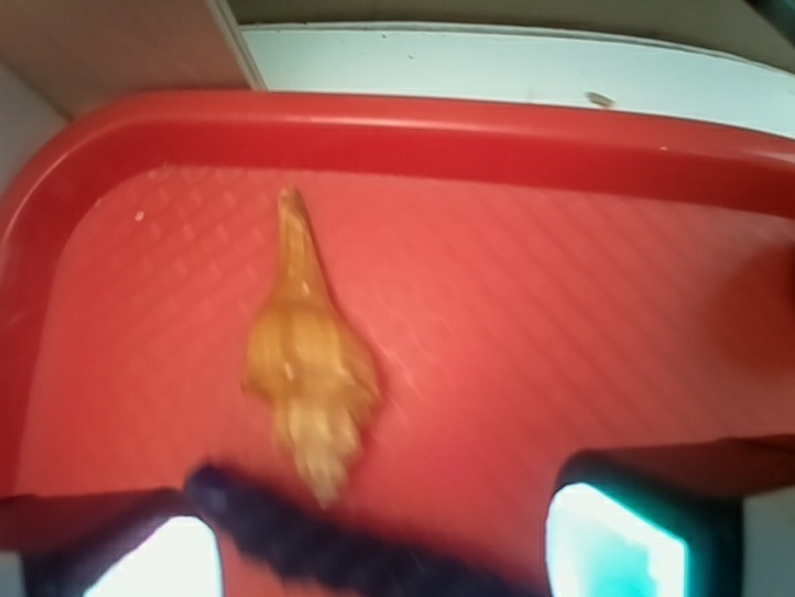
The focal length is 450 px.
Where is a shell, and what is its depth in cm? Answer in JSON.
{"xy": [308, 359], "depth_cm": 10.9}
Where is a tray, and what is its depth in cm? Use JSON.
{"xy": [545, 137], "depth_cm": 11.6}
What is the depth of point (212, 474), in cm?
11.8
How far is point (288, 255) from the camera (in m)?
0.123
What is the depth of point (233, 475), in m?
0.120
